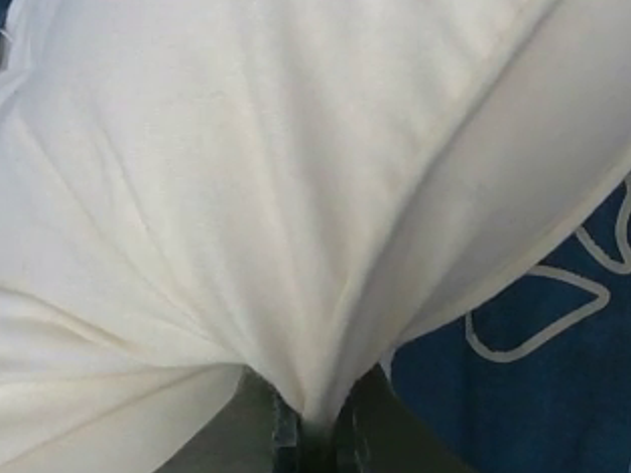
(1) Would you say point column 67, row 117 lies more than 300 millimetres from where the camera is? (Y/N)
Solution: N.
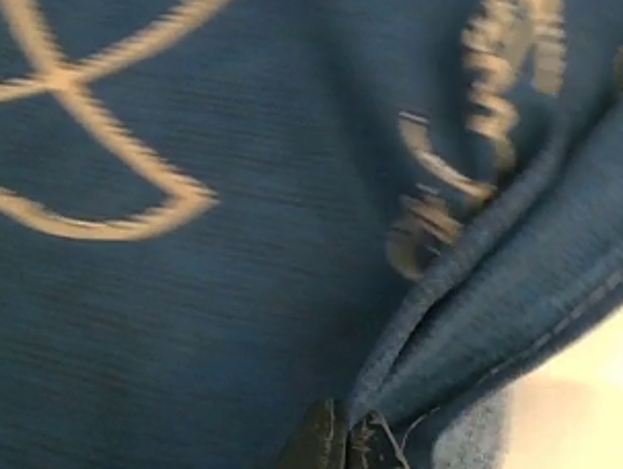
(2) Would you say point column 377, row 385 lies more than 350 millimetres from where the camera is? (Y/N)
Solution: N.
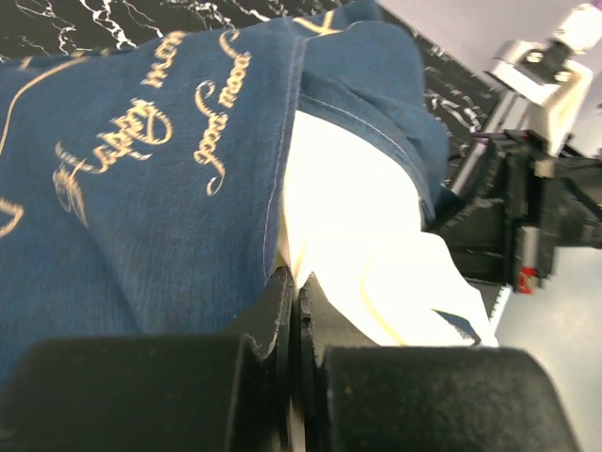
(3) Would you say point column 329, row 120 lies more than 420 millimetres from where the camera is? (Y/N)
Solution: N.
